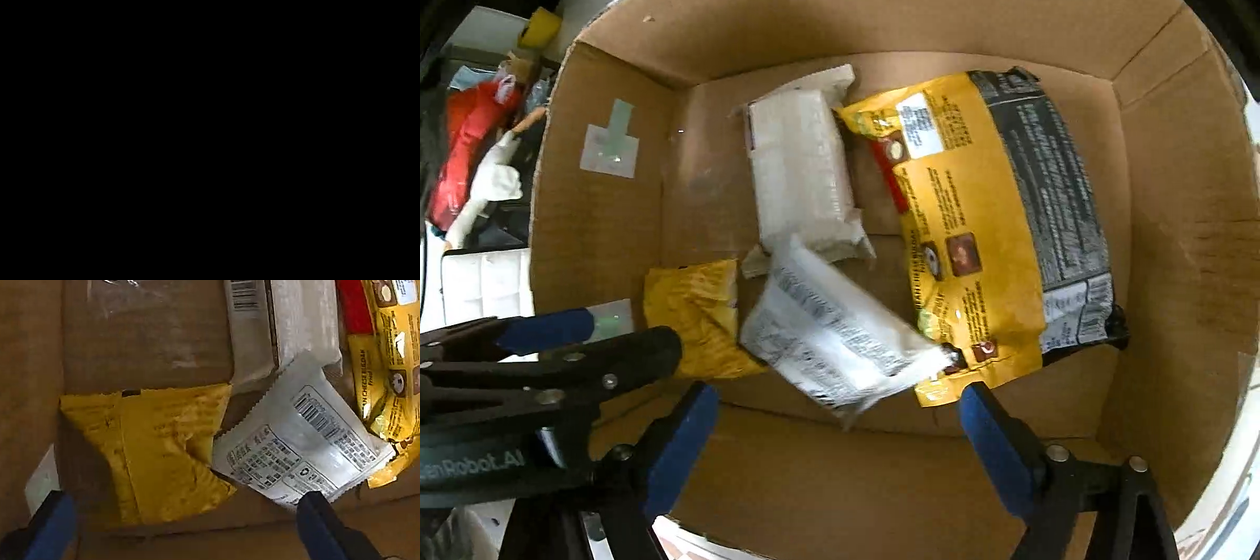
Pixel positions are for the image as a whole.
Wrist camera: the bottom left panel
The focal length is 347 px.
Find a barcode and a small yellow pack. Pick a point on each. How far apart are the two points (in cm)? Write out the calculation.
Barcode: pixel (319, 416), depth ≈ 15.8 cm
Small yellow pack: pixel (158, 458), depth ≈ 15.3 cm
Offset across the image ≈ 7.9 cm
Depth offset = 15.8 − 15.3 = 0.5 cm
Straight-line distance = √(offset across the image² + depth offset²) = √(7.9² + 0.5²) = 7.9 cm
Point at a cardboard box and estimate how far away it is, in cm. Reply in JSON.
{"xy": [1, 333], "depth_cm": 9.3}
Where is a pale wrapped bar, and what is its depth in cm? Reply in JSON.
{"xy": [277, 282], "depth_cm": 14.4}
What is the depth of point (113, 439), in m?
0.152
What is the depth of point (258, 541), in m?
0.198
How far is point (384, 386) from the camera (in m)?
0.181
